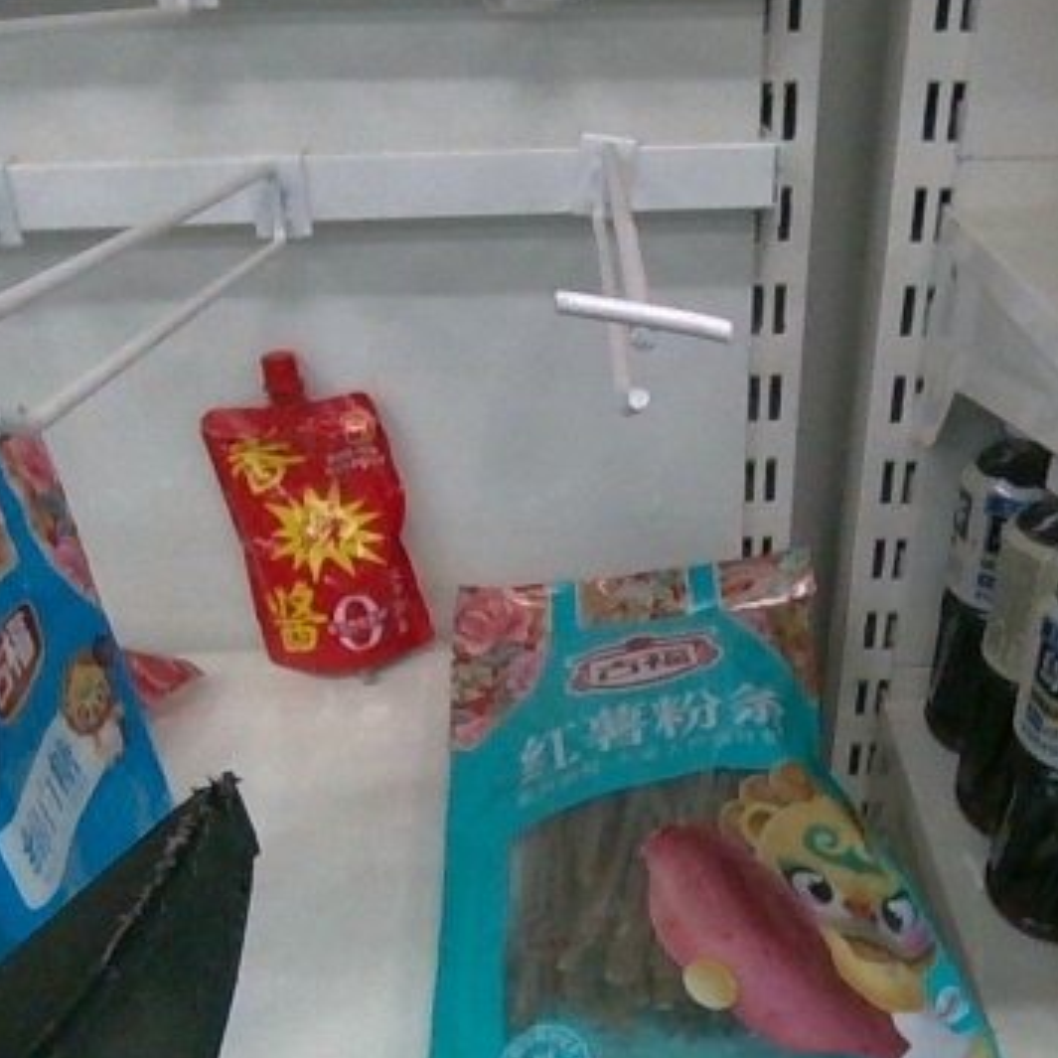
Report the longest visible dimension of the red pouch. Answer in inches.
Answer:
Roughly 7.1 in.
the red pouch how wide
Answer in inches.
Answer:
Roughly 3.6 in.
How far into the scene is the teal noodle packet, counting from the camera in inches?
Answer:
Roughly 17.3 in.
